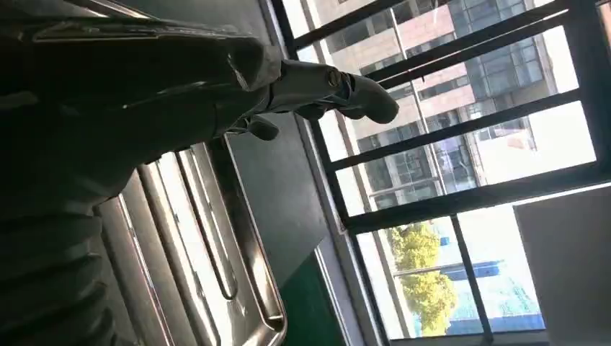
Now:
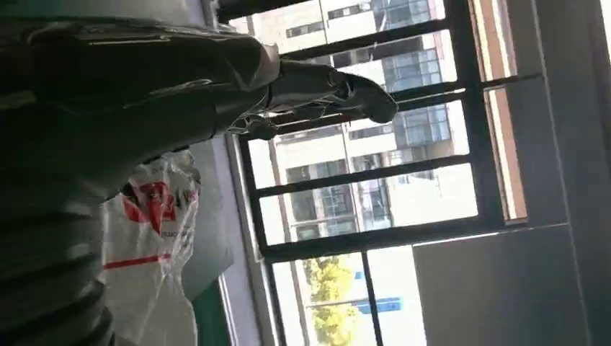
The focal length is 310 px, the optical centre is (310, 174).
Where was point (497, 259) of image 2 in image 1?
out of view
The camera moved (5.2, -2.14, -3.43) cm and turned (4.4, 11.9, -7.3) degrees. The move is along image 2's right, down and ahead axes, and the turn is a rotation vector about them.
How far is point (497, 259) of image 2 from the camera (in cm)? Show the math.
In image 1: out of view, so can't triangulate
Estimated depth: about 167.0 cm
